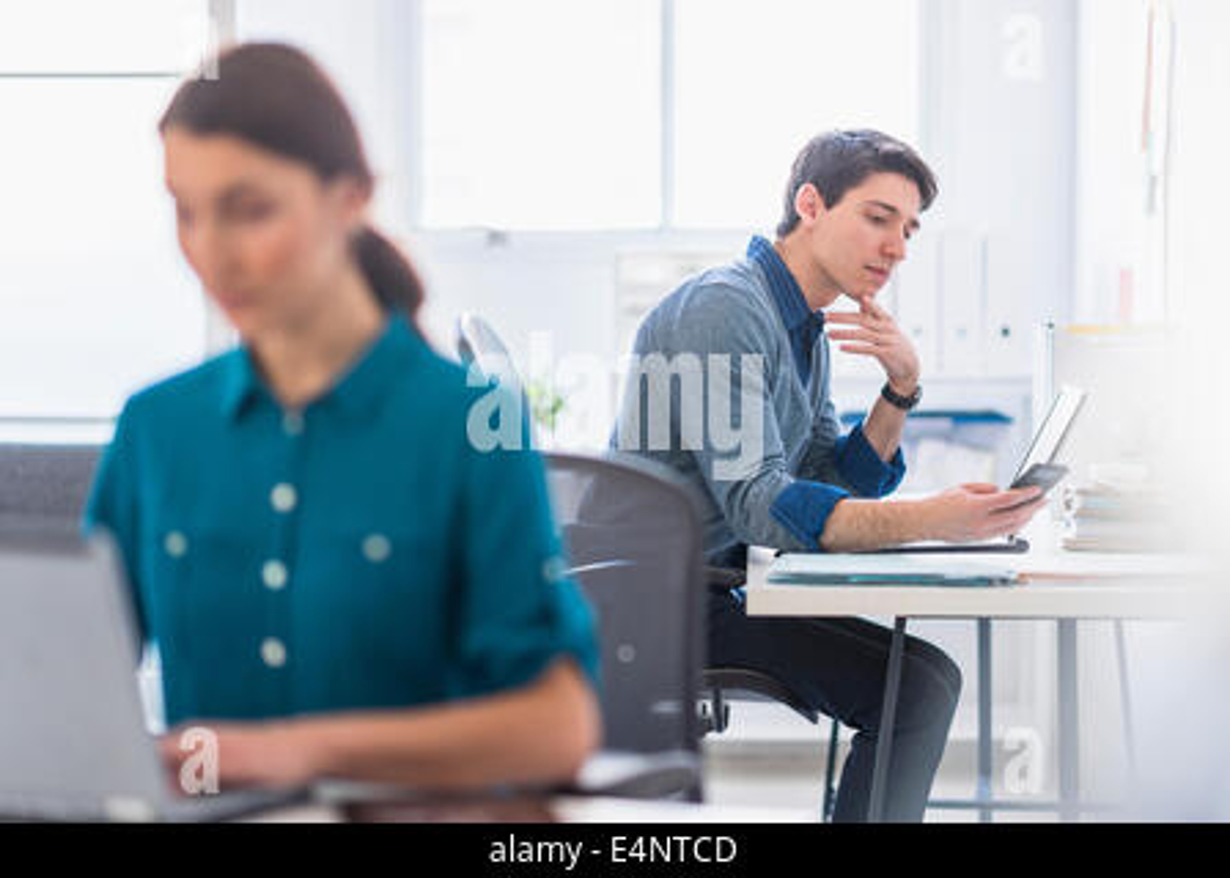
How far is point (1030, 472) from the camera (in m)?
3.831
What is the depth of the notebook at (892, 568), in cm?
336.3
